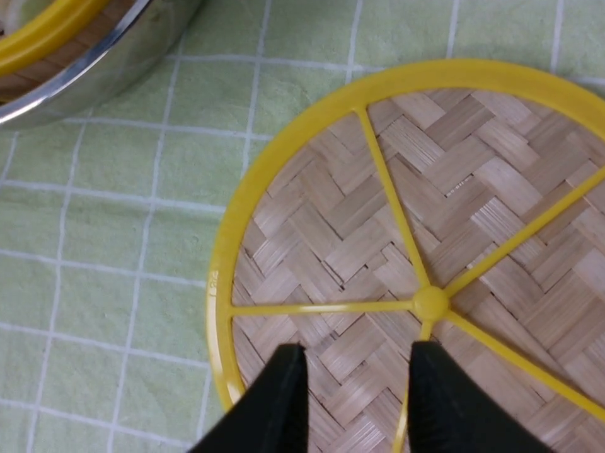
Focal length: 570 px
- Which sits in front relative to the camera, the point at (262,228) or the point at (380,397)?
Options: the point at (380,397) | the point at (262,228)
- the point at (380,397)
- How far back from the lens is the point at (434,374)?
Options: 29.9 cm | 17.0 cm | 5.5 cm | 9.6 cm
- 9.6 cm
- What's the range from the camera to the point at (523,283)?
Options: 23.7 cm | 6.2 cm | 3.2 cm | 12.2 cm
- 23.7 cm
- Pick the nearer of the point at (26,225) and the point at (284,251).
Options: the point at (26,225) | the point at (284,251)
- the point at (284,251)
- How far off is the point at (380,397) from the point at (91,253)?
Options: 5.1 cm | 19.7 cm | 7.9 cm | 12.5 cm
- 19.7 cm
